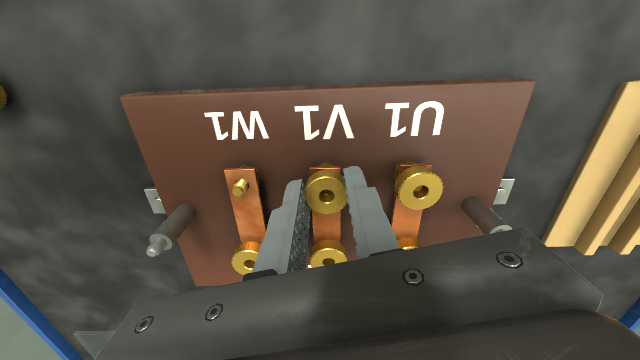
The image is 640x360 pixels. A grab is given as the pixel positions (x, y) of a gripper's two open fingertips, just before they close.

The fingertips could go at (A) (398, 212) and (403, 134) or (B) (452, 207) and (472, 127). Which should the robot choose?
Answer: A

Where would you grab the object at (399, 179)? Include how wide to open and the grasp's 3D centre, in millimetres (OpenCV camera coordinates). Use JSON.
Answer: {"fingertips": [[378, 195], [442, 154]], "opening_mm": 49, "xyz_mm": [60, -3, 161]}

